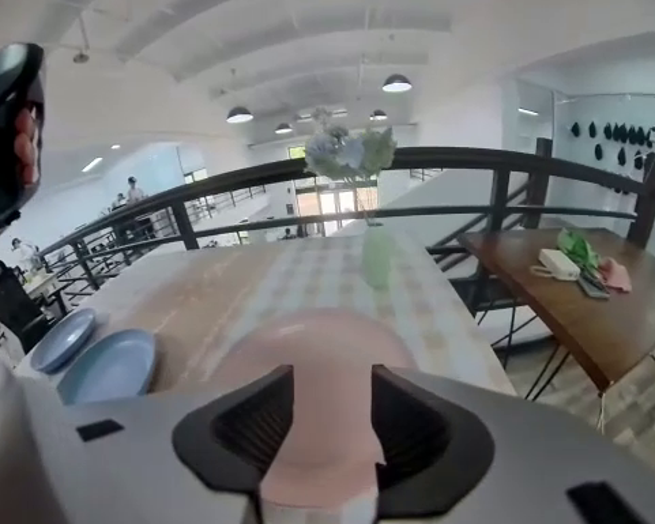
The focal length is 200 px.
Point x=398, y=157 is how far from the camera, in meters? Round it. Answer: The camera is 0.66 meters from point x=398, y=157.
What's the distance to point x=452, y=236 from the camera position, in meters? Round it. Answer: I'd say 2.19 meters.
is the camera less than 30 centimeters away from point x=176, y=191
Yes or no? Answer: No
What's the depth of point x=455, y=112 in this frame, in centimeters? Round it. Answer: About 339 centimeters.
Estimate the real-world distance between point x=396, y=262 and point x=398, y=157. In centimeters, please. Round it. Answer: 42 centimeters or so.
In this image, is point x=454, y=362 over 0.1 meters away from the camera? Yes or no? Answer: Yes
